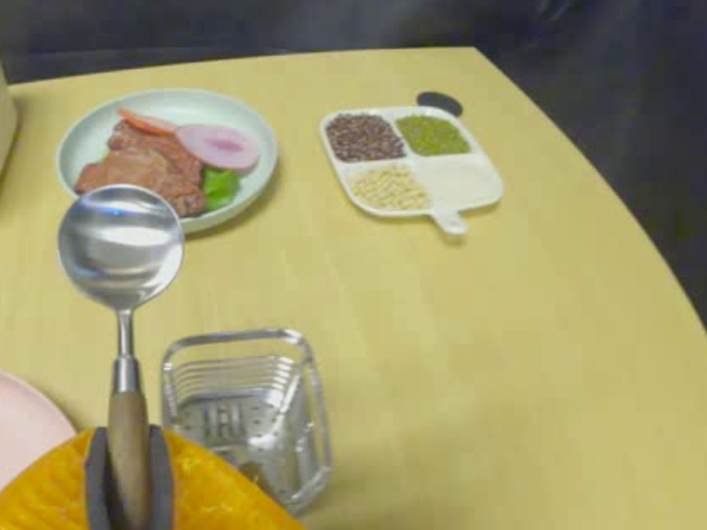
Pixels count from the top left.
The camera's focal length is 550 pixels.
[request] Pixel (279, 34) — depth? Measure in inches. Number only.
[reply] 28.1
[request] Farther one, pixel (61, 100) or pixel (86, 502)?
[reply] pixel (61, 100)
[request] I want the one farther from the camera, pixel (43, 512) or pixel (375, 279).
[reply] pixel (375, 279)
